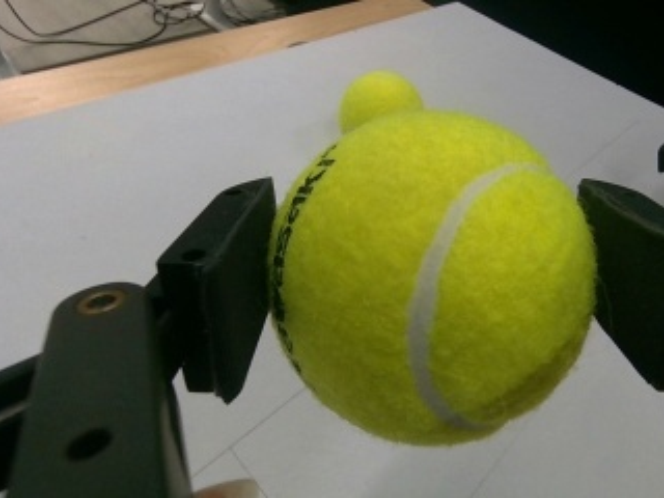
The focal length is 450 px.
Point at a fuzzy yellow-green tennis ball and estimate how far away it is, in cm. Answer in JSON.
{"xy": [430, 258], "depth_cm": 6.0}
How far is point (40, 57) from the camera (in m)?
1.53
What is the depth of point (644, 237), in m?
0.08
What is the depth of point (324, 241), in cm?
6.5
